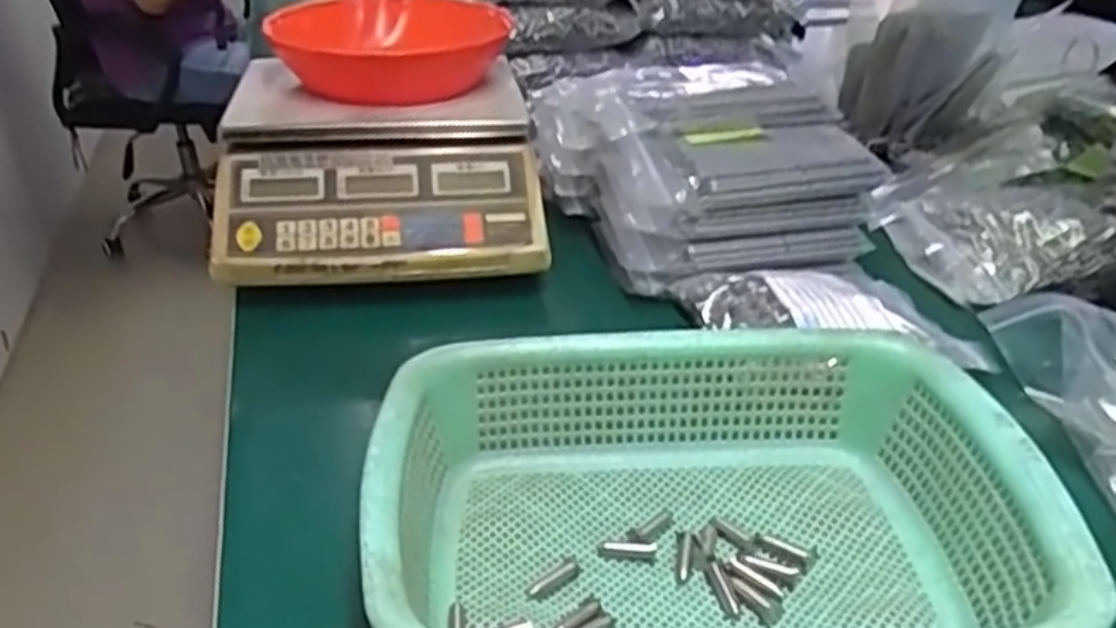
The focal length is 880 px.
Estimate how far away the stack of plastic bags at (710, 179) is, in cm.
73.2
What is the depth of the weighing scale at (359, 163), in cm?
74.8
